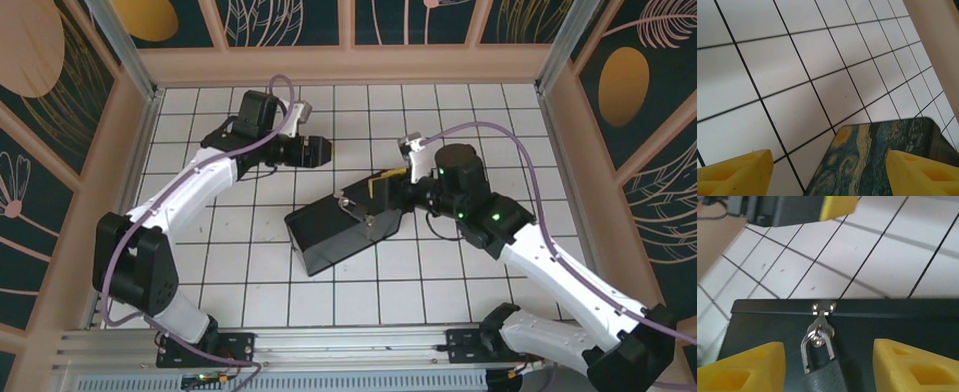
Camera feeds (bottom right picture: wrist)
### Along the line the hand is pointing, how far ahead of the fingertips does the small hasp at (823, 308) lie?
9.6 centimetres.

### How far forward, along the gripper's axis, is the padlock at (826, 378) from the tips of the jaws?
4.4 centimetres.

